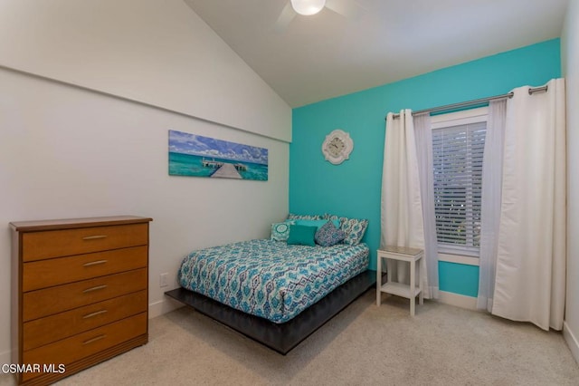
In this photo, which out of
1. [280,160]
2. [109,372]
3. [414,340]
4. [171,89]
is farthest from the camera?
[280,160]

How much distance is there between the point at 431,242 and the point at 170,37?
3.55 metres

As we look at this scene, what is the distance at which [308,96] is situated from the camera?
3867 mm

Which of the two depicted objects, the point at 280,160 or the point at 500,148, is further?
the point at 280,160

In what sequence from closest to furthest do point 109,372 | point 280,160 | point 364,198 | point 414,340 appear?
point 109,372 → point 414,340 → point 364,198 → point 280,160

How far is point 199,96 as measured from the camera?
2945 mm

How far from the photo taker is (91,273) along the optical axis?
183cm

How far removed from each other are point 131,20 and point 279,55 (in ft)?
5.12

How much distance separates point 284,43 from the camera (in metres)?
3.00

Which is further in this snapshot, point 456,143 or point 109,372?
point 456,143

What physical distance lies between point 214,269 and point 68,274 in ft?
3.46

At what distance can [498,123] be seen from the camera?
255cm

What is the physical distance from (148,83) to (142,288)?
189 cm

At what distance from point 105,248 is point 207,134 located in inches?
66.1

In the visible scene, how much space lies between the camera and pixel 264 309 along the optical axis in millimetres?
1986

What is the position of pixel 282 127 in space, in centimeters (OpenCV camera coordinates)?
(-11, -104, 411)

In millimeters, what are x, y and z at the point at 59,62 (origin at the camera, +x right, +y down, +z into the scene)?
(-1780, -1003, 2002)

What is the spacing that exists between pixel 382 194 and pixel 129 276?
2.75m

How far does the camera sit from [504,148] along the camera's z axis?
2.49 meters

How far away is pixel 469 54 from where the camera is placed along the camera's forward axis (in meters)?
2.67

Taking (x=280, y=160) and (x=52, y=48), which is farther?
(x=280, y=160)

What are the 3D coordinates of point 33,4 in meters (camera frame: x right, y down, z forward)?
(-1.87, -1.37, 1.89)

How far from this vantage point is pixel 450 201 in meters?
2.92
